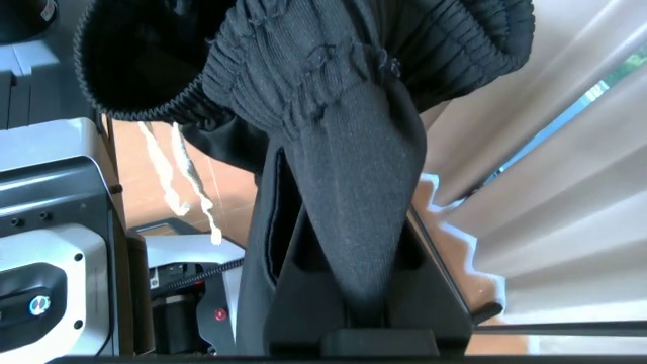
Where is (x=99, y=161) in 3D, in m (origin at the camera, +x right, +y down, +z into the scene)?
(-0.243, -0.026, 0.354)

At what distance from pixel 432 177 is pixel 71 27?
1.21m

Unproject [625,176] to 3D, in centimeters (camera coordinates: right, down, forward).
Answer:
(60.3, -1.7, 63.0)

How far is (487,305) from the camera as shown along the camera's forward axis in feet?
3.72

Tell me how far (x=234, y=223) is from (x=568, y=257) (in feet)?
3.38

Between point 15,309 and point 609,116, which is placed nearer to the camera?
point 15,309

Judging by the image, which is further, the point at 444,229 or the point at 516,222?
the point at 444,229

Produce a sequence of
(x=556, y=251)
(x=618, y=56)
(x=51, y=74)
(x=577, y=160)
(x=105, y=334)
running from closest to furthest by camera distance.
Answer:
(x=105, y=334)
(x=51, y=74)
(x=618, y=56)
(x=577, y=160)
(x=556, y=251)

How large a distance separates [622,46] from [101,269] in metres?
0.84

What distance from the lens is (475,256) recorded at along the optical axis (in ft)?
3.90

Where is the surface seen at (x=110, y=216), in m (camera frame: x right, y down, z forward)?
(-0.224, 0.034, 0.345)

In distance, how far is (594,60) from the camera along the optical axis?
1.990 feet

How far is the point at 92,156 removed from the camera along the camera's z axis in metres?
0.35

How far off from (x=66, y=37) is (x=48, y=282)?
291 millimetres

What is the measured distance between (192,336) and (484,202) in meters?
0.94

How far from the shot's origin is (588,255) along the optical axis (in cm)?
80.1

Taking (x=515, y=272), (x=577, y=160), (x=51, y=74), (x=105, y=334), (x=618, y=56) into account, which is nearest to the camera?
(x=105, y=334)

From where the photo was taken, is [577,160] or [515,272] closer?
[577,160]

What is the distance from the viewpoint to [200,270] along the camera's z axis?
91.1 cm

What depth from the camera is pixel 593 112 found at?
0.63m

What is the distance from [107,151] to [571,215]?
92.5 cm

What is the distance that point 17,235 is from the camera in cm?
31.5

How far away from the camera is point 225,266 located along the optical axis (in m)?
0.88
